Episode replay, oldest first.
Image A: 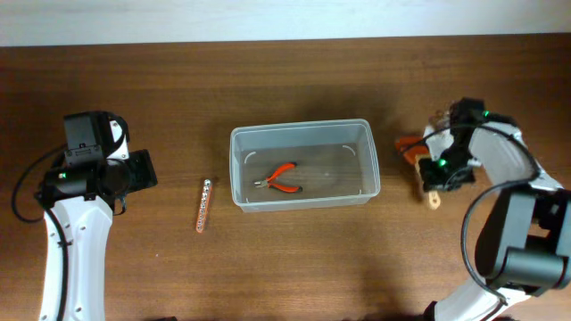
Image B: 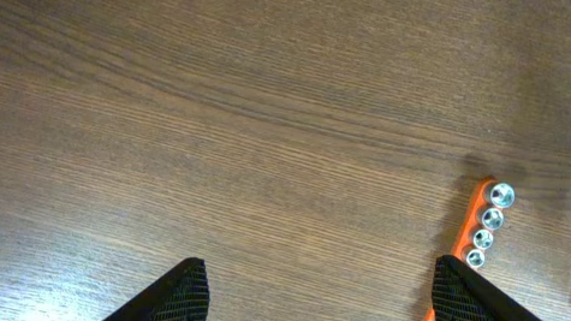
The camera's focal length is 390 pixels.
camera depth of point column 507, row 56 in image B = 0.254m
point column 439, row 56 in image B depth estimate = 0.259m
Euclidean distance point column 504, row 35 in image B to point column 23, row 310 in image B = 0.386m
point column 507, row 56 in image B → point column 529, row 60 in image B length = 0.016m
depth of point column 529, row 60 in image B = 0.253m
